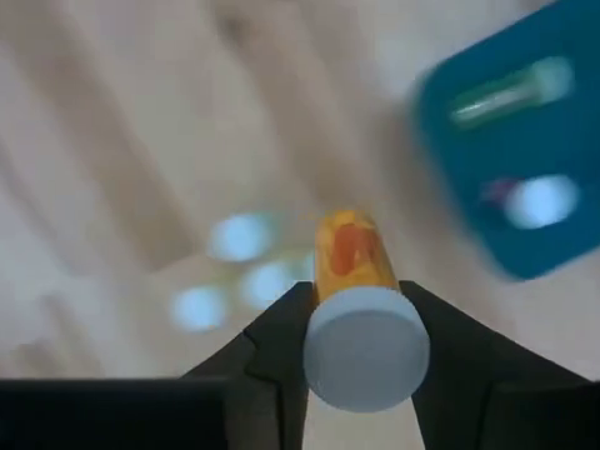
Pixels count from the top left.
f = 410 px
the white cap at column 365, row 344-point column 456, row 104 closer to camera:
The white cap at column 365, row 344.
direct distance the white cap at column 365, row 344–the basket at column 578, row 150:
27 cm.
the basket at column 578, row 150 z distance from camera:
26 cm.
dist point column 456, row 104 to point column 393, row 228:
9 cm.
